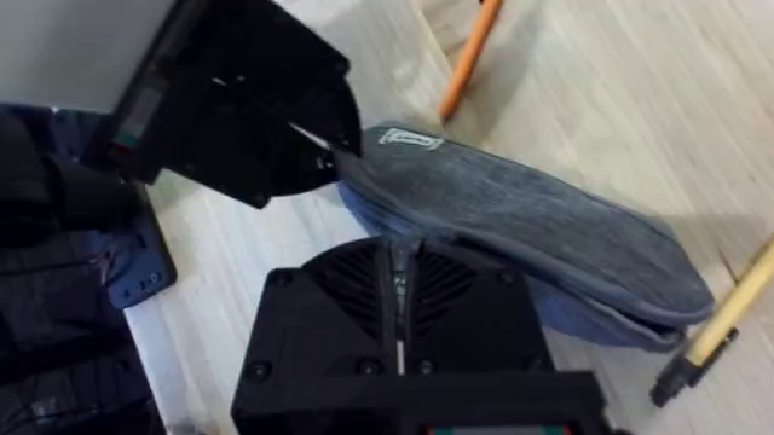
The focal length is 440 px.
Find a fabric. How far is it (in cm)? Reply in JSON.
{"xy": [619, 289], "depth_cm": 20.4}
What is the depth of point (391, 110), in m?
0.33
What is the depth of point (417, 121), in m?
0.32
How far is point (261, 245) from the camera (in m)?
0.36
